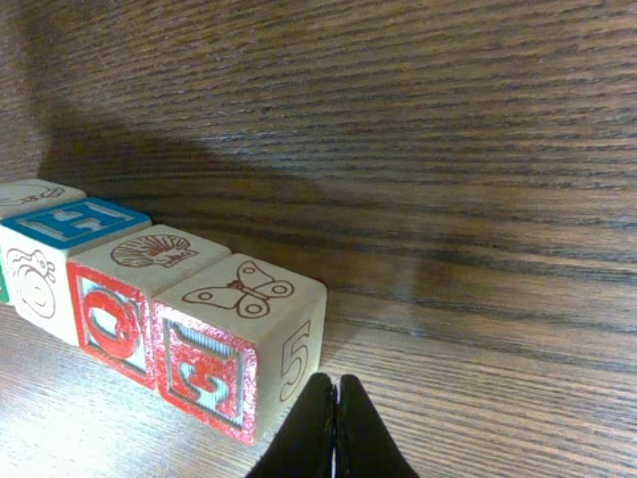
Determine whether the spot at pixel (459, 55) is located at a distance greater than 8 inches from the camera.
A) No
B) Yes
A

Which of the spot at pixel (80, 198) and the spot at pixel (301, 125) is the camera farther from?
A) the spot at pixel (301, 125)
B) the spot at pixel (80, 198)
B

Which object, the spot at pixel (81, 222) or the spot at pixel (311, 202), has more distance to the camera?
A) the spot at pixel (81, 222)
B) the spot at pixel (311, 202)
A

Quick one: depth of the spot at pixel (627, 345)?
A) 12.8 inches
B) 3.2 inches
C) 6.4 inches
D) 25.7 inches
B

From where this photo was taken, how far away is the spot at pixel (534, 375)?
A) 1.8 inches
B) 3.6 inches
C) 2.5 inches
B

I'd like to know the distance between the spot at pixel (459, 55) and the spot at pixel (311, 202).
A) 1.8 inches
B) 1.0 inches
A

